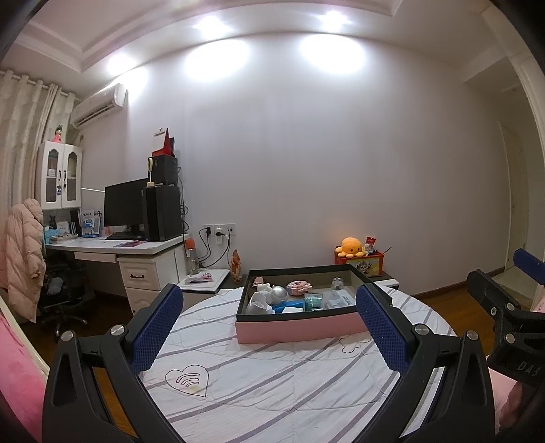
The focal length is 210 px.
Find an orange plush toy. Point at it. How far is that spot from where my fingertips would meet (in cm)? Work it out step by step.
Where the fingertips would meet: at (266, 279), depth ≈ 13.1 cm
Orange plush toy: at (352, 246), depth ≈ 131.4 cm
Forward = object depth − fingertip depth = 131.4 − 13.1 = 118.3 cm
Right of the fingertips ≈ 56.7 cm
Down from the fingertips ≈ 11.2 cm
Distance = √(forward² + right² + down²) = √(118.3² + 56.7² + 11.2²) = 131.7 cm
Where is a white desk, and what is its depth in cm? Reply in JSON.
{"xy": [110, 245], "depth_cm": 115.6}
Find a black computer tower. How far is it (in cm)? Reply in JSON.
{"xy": [164, 213], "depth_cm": 127.6}
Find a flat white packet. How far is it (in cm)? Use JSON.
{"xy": [337, 300], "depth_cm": 38.4}
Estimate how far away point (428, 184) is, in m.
1.424
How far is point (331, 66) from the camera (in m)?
1.372
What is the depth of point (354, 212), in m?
1.493
